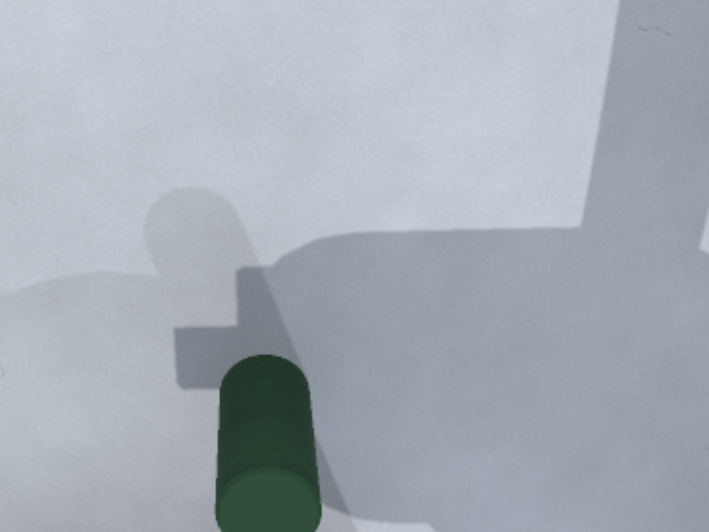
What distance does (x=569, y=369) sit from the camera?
0.250m

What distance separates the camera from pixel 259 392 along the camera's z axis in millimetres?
227

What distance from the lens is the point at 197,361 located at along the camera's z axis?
0.241 m

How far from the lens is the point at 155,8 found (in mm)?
208

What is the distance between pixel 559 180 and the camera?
0.757 feet

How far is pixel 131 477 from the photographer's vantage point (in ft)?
0.827

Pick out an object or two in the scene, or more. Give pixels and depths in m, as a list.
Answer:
- cylinder (266,457): 0.206 m

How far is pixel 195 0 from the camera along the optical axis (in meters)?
0.209

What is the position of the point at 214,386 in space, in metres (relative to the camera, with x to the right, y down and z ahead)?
(-0.031, 0.027, 0.244)

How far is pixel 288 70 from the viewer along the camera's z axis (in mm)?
216

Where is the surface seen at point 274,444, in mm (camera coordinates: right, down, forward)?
(-15, 34, 210)
